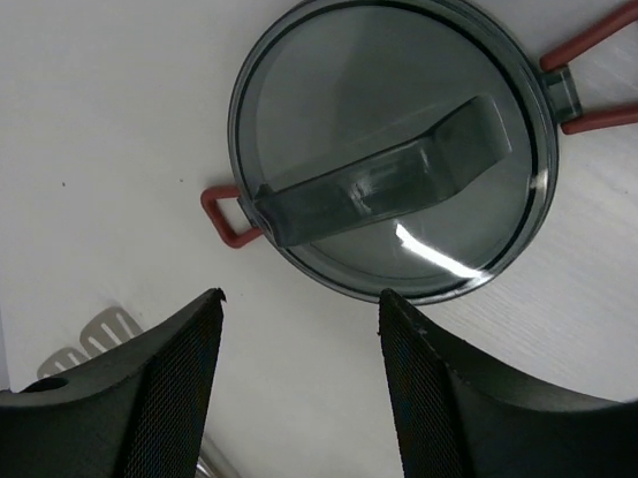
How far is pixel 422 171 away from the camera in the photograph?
0.150m

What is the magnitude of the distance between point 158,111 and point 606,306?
0.238 meters

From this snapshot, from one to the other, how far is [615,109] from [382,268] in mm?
110

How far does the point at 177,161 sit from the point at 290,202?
0.363 ft

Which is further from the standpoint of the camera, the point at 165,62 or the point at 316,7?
the point at 165,62

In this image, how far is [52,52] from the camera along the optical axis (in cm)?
25.7

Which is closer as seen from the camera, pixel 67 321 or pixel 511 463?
pixel 511 463

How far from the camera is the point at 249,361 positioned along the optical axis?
1.065 feet

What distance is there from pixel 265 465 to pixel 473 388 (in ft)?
1.216

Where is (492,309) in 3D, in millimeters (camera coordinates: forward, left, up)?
(217, -83, -33)

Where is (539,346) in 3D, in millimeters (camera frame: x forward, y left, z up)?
(216, -104, -51)

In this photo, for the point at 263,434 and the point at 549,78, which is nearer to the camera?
the point at 549,78

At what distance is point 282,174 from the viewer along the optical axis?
217mm

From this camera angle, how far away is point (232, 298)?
298mm

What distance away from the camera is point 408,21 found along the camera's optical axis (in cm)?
16.0

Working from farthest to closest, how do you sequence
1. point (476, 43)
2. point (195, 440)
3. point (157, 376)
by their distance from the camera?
point (476, 43), point (195, 440), point (157, 376)

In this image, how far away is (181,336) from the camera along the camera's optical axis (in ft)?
0.327

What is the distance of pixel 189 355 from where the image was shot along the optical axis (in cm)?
10.5

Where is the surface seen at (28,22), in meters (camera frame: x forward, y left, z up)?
(0.253, 0.169, 0.126)

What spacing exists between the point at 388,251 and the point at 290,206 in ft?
0.178

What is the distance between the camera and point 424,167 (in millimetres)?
150

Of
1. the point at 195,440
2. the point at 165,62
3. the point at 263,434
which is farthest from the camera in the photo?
the point at 263,434

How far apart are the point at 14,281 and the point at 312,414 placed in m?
0.322
